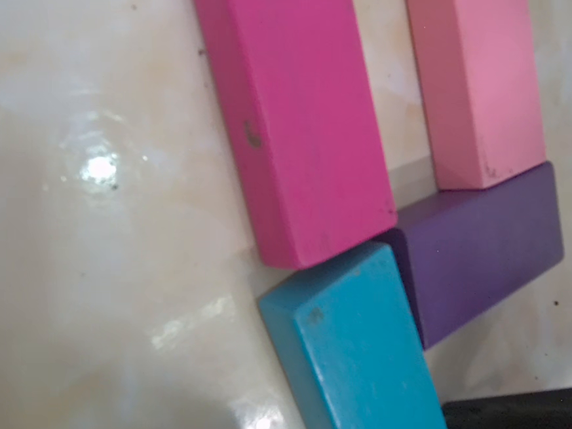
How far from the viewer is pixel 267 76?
8.1 cm

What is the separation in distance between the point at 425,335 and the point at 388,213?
0.028 meters

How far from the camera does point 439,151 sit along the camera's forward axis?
0.403 ft

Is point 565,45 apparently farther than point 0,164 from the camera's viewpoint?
Yes

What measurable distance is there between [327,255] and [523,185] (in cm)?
6.5

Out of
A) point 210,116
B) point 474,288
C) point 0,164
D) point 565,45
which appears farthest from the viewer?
point 565,45

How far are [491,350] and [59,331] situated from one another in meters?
0.126

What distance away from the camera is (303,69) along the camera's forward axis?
0.279 feet

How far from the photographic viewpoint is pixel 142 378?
8.4 centimetres

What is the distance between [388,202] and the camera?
98mm

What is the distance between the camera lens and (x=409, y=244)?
0.101 m

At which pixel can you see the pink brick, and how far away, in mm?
(474,52), 111 mm

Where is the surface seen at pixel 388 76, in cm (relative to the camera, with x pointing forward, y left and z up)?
(11.7, -2.6, 3.3)

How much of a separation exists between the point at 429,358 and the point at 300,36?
0.295 feet

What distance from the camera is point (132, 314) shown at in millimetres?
83

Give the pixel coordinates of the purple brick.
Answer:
[479,256]

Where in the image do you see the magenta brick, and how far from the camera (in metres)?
(292, 93), 0.084 metres

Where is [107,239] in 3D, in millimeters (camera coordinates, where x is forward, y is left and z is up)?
(80, 34, -4)

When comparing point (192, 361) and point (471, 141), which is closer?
point (192, 361)

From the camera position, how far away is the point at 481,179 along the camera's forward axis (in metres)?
0.115

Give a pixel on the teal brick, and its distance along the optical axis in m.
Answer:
(373, 426), 0.094 m
